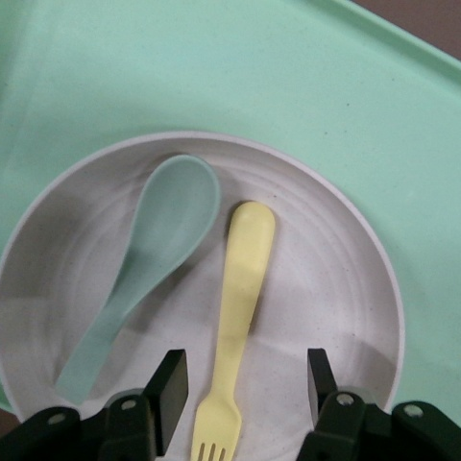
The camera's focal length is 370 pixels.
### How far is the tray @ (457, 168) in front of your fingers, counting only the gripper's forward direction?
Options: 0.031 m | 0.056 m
0.031 m

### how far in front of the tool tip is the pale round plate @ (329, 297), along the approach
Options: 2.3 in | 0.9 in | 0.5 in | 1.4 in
1.4 in

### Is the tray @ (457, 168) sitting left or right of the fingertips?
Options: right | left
right

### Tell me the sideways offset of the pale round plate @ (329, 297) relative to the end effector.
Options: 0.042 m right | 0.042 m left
0.042 m right

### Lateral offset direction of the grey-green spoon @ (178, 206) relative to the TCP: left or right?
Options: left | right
left

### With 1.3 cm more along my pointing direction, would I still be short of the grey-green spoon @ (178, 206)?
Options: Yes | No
Yes

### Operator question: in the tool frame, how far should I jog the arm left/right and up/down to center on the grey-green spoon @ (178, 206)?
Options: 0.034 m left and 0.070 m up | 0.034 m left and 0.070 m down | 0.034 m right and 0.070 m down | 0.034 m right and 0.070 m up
0.034 m left and 0.070 m up

